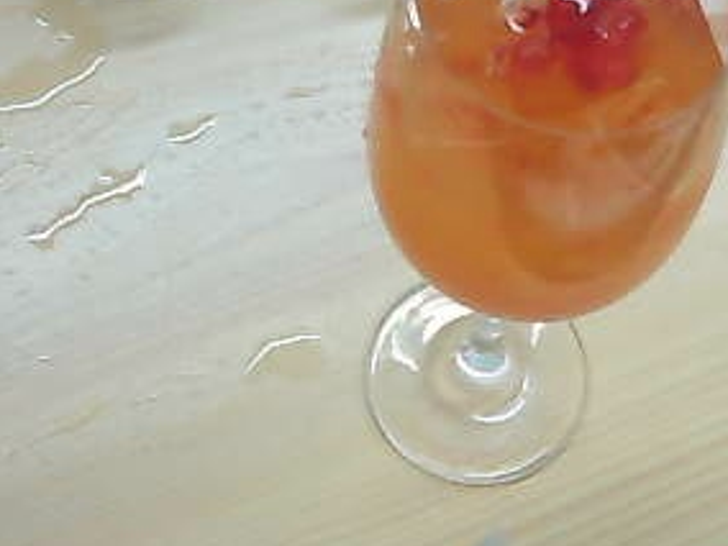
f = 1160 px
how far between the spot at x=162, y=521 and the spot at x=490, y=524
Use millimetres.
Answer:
Around 100 mm, point to point.
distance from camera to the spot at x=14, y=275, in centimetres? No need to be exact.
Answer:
Somewhere near 40 cm.
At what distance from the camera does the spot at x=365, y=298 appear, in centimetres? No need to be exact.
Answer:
40 cm.
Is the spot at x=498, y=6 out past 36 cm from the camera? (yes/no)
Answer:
no
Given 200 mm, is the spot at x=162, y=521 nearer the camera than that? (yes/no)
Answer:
no
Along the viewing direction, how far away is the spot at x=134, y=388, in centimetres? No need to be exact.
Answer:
39 cm from the camera.
